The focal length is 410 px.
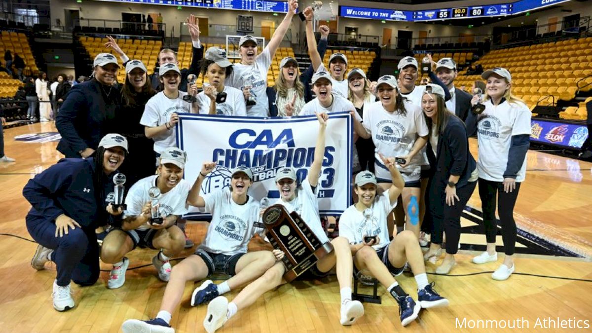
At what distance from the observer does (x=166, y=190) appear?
3.21 meters

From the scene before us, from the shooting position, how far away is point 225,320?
260 centimetres

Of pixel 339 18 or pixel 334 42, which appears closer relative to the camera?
pixel 334 42

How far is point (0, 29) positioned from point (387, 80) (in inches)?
890

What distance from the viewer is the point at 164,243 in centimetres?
322

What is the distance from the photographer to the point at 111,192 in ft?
9.82

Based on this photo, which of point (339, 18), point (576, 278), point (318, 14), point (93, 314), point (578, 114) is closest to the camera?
point (93, 314)

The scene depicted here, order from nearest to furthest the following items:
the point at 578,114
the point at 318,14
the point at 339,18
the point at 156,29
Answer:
the point at 578,114 → the point at 318,14 → the point at 156,29 → the point at 339,18

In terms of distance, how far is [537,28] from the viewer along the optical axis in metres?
21.8

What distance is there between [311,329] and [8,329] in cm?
189

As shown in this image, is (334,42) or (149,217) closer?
(149,217)

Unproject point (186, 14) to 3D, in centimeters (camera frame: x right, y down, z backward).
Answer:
(-648, -899, -2442)

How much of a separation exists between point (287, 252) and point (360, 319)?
67 cm

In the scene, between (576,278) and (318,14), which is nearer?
(576,278)

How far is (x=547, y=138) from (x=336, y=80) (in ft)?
30.2

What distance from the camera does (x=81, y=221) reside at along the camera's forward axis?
2.97 meters

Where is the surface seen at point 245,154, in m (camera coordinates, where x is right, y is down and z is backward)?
(-0.44, -0.11, -3.68)

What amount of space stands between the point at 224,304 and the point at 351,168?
67.9 inches

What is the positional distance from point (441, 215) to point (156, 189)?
237cm

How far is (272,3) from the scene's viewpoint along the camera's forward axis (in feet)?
74.1

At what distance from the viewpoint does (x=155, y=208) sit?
117 inches

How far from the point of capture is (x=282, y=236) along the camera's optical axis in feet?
9.59

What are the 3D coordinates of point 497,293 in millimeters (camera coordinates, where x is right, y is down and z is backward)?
(1562, 985, -3217)
